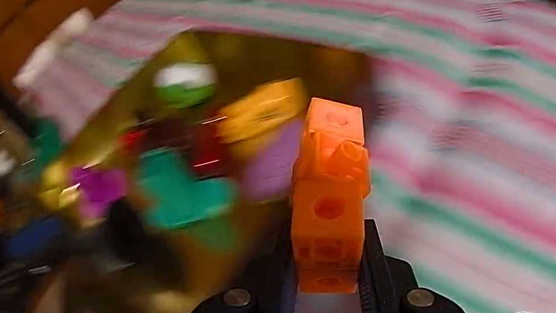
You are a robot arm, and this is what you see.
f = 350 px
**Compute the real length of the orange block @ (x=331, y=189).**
6.5 cm

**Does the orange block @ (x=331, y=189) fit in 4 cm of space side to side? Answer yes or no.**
Yes

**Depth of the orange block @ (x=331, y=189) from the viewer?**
9.9 cm

